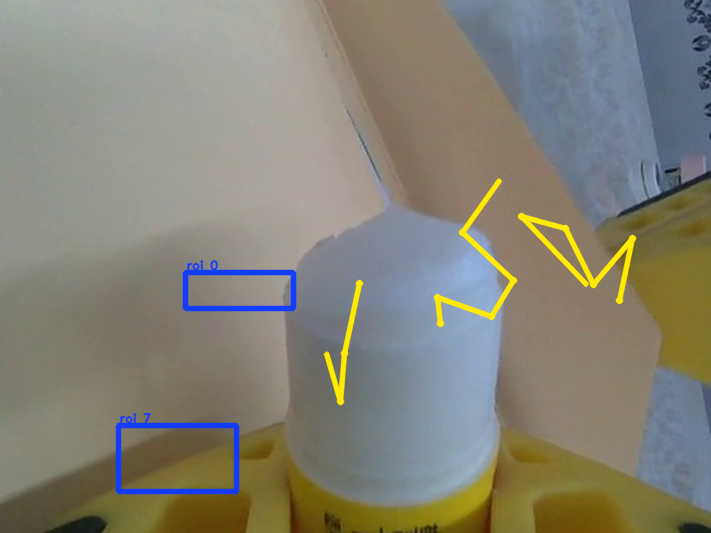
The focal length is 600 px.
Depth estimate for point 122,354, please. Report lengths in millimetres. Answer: 88 millimeters.
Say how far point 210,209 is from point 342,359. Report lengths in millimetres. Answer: 54 millimeters.
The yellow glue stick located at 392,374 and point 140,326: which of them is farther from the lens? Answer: Point 140,326.
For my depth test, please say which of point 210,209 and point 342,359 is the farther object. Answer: Point 210,209.
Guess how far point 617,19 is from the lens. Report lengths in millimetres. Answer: 416 millimeters.
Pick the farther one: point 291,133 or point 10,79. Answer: Point 291,133.
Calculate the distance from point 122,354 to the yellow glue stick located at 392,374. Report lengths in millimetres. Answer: 48 millimeters.
